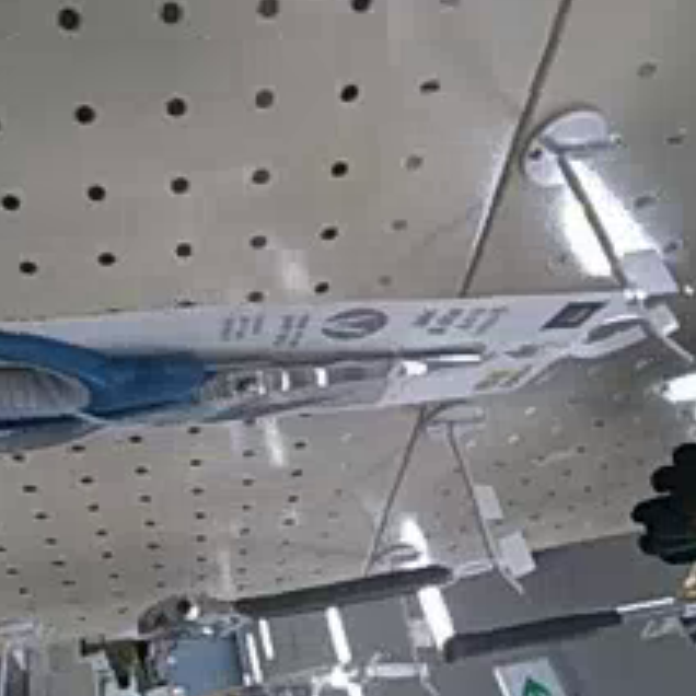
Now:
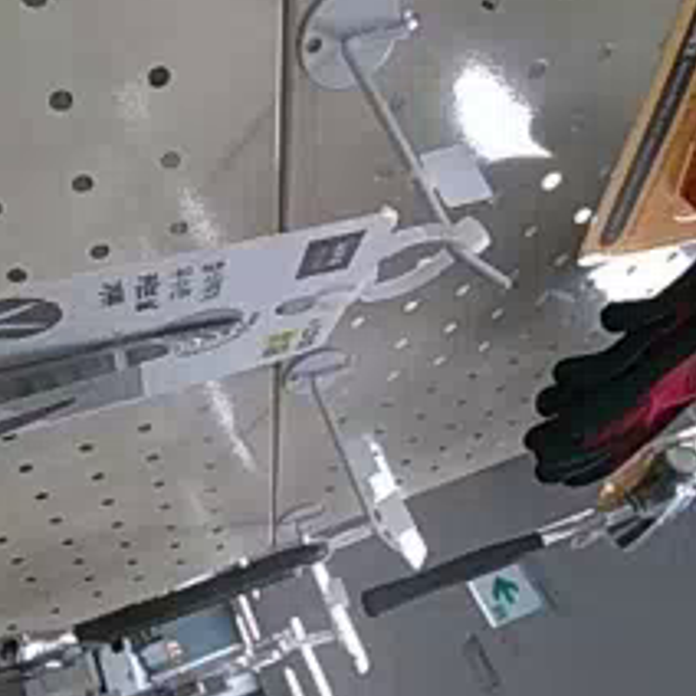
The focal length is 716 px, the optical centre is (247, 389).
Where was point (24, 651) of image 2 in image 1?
[190, 612]
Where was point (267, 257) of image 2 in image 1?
[530, 310]
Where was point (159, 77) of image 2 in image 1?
[412, 163]
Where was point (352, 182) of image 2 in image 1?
[531, 263]
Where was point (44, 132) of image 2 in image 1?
[318, 191]
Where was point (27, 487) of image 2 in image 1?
[189, 480]
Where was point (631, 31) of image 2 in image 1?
out of view
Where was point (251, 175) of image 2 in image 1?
[455, 246]
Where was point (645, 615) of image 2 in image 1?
out of view
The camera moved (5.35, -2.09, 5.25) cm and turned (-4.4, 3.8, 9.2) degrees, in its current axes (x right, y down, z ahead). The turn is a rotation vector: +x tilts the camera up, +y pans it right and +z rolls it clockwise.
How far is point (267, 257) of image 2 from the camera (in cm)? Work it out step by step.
Same point in image 1: (530, 310)
Lens distortion: small
Corrected for the turn = (530, 310) rotated by (4.4, -3.8, -9.2) degrees = (460, 216)
Parallax in x = 460 - 267 = 193 px
Pixels from centre = 460 - 247 = 213 px
Depth = (focal length * move right - pixels from centre * move ahead) / parallax = (716 * 5.35 - 213 * 5.25) / 193 = (3830.6 - 1118.25) / 193 = 2712.35 / 193 = 14.1 cm
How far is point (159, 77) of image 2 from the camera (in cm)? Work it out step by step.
Same point in image 1: (412, 163)
Lens distortion: small
Corrected for the turn = (412, 163) rotated by (4.4, -3.8, -9.2) degrees = (324, 84)
Parallax in x = 324 - 159 = 165 px
Pixels from centre = 324 - 247 = 77 px
Depth = (focal length * move right - pixels from centre * move ahead) / parallax = (716 * 5.35 - 77 * 5.25) / 165 = (3830.6 - 404.25) / 165 = 3426.35 / 165 = 20.8 cm
